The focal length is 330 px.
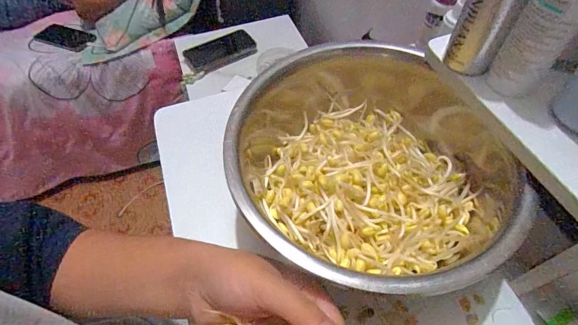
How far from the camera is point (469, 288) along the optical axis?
0.274 metres

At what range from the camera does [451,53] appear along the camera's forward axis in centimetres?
26.2

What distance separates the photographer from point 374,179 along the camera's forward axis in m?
0.280

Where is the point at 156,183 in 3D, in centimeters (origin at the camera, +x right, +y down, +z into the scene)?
(-48.5, 7.6, 121.1)

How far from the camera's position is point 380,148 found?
12.27 inches

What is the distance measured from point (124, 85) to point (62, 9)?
13.78 inches

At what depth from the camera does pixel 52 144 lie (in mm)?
1026

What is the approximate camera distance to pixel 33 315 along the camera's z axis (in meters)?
0.264

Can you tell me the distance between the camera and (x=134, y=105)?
971mm

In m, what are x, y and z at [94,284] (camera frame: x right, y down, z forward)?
(-0.168, 0.106, 0.287)

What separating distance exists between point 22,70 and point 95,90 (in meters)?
0.184

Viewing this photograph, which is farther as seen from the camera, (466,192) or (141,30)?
(141,30)

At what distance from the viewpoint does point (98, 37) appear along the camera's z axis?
93.7cm

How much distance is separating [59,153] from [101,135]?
0.509ft

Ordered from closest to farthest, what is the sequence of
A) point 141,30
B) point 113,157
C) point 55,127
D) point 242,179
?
point 242,179 → point 141,30 → point 55,127 → point 113,157

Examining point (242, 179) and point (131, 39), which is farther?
point (131, 39)

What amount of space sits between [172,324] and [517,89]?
0.446m

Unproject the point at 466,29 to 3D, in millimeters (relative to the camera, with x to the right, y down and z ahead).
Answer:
(133, -99, 244)

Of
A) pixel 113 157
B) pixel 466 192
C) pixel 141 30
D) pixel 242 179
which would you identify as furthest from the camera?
pixel 113 157

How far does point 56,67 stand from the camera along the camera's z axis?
2.937 ft

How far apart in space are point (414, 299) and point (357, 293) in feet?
0.155

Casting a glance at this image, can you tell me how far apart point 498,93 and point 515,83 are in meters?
0.012

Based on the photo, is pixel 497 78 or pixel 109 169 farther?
pixel 109 169
